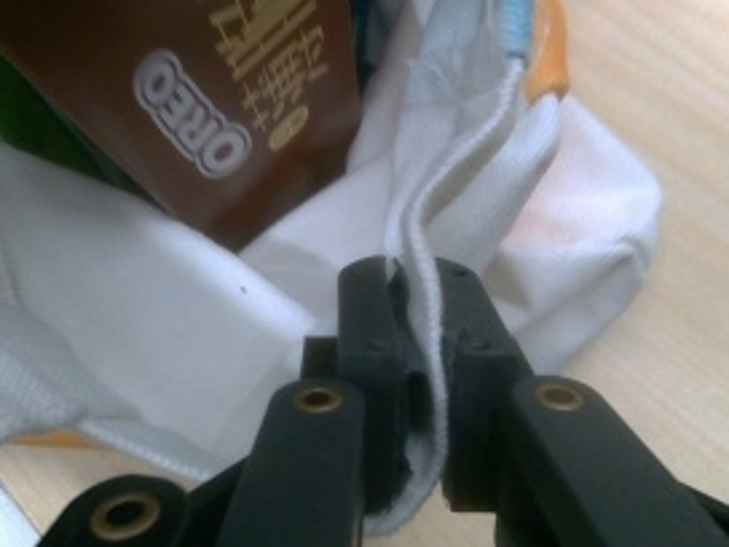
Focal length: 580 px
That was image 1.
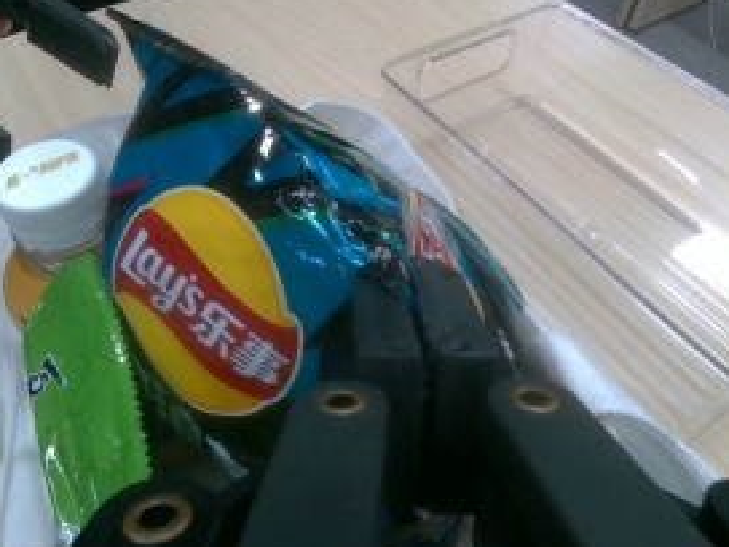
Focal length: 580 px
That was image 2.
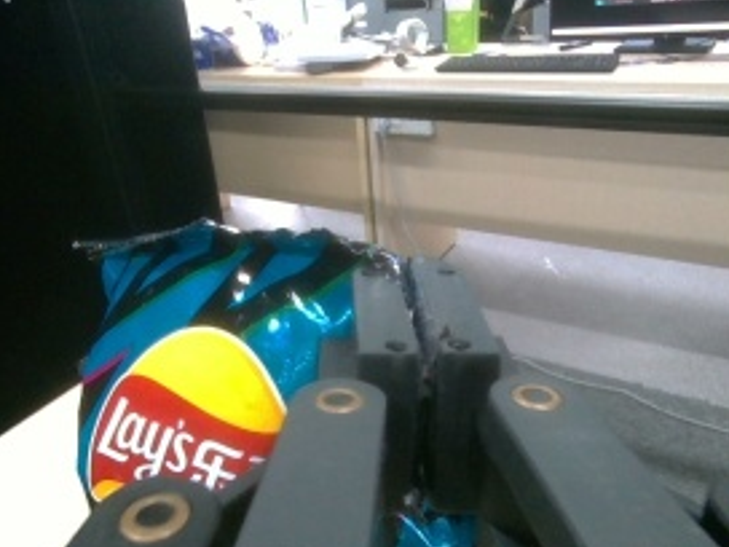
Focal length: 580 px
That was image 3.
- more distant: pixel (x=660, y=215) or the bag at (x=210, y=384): Pixel (x=660, y=215).
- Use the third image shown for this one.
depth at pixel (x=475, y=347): 8.3 centimeters.
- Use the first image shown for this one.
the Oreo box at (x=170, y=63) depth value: 10.2 centimeters.
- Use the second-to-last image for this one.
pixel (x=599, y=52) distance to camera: 50.5 centimeters.
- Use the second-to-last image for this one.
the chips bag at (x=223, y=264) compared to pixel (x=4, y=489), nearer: The chips bag at (x=223, y=264).
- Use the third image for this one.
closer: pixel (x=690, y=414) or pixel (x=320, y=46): Pixel (x=690, y=414).
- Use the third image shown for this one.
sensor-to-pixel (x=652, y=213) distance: 134.4 centimeters.
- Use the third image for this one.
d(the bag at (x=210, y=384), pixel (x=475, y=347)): 7.3 centimeters.
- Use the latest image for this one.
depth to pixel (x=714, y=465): 126.8 centimeters.
